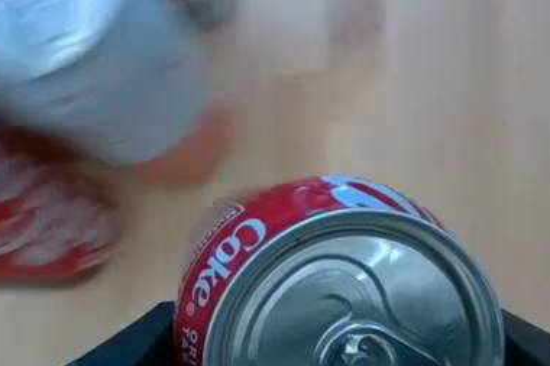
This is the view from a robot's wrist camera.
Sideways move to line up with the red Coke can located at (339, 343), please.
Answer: 0.3cm to the right.
